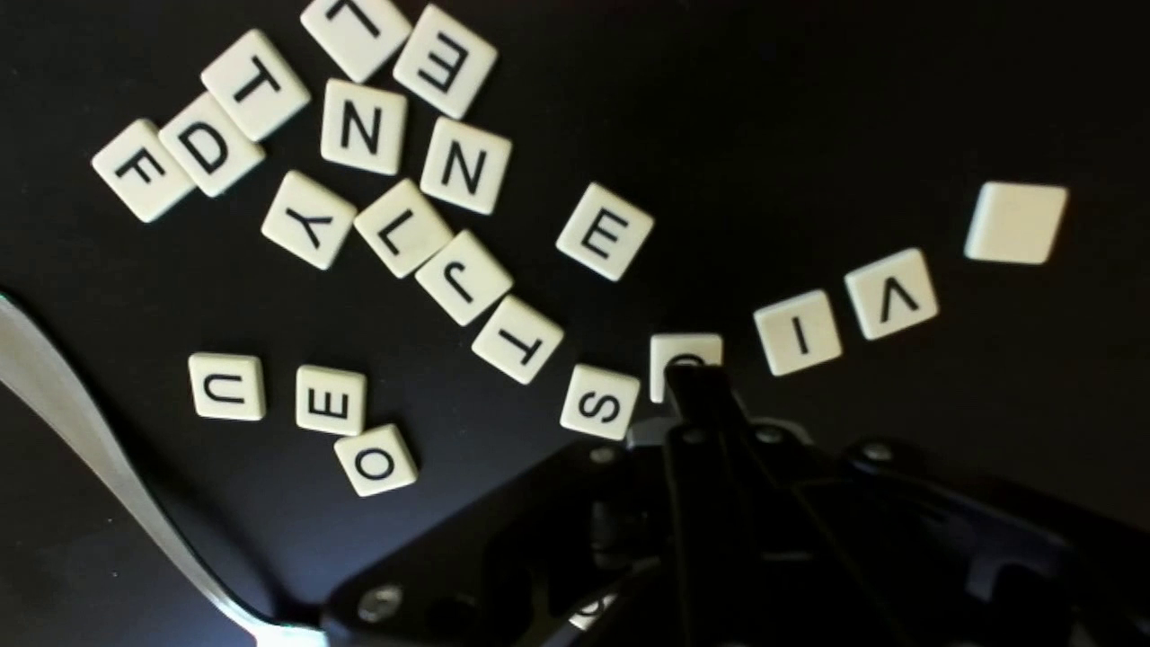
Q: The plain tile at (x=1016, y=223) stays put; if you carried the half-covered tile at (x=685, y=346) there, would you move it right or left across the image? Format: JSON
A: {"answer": "right"}
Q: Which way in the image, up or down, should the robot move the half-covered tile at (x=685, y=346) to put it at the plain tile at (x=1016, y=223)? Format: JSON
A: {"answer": "up"}
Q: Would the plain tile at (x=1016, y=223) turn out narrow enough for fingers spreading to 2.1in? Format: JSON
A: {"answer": true}
